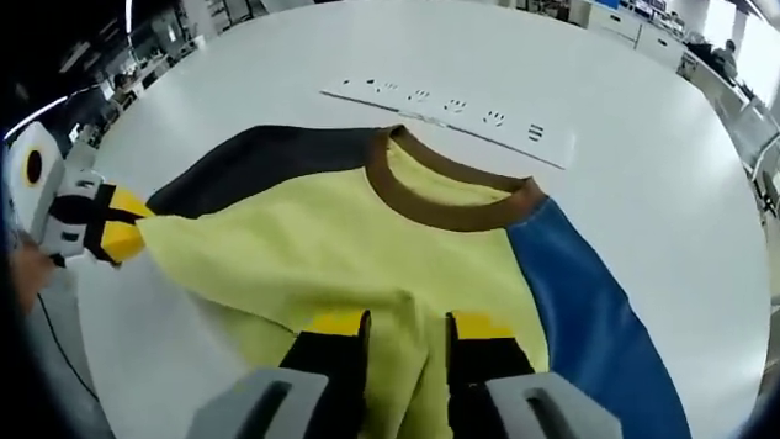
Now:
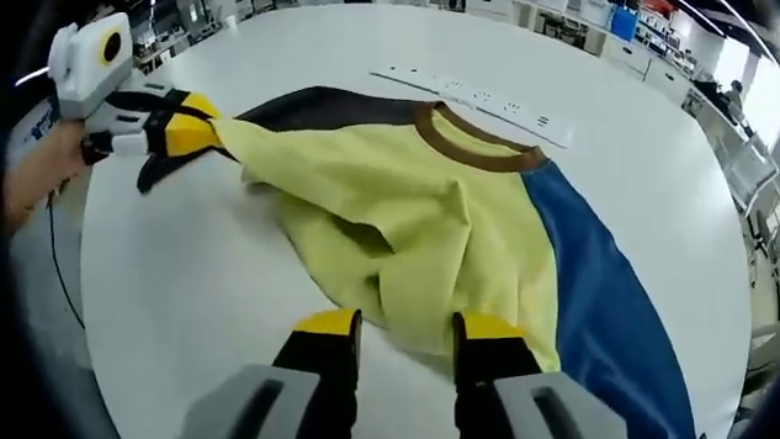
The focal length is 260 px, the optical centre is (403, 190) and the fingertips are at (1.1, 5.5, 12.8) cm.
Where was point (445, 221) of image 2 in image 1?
[399, 341]
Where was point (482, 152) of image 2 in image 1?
[453, 201]
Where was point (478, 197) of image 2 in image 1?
[444, 280]
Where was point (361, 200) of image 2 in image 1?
[303, 301]
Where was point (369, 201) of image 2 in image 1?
[311, 304]
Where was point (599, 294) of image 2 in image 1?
[604, 382]
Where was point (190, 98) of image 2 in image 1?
[116, 194]
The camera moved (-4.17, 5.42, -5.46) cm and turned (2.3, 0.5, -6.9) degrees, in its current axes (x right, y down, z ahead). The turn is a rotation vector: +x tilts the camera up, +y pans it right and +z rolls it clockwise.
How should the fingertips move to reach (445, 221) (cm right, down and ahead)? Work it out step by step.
Same point in image 1: (399, 341)
Lens distortion: too large to triangulate
Estimated depth: about 15.5 cm
Right of the camera = (x - centre x) * depth / focal length = (445 - 403) * 15.5 / 260 = 2.5 cm
Down from the camera = (y - centre y) * depth / focal length = (221 - 190) * 15.5 / 260 = 1.8 cm
From the fingertips = (right, down, depth) - fingertips = (2.5, 1.8, 15.5) - (1.1, 5.5, 12.8) = (1.4, -3.7, 2.7) cm
Between the fingers? no
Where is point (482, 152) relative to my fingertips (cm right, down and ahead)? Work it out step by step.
Same point in image 1: (453, 201)
Lens distortion: small
With the camera's turn undone = (453, 201) rotated by (-2.3, -0.5, 6.9) degrees = (448, 217)
Shift in y = 217 - 152 = 65 px
Pixels from centre = 217 - 190 = 27 px
Depth = (focal length * move down - pixels from centre * move ahead) / shift = (260 * 5.42 - 27 * (-5.46)) / 65 = (1409.2 - (-147.42)) / 65 = 1556.62 / 65 = 23.9 cm
Right of the camera: about 7.6 cm
Down from the camera: about -3.7 cm
From the fingertips = (right, down, depth) - fingertips = (7.6, -3.7, 23.9) - (1.1, 5.5, 12.8) = (6.5, -9.2, 11.1) cm
Between the fingers? no
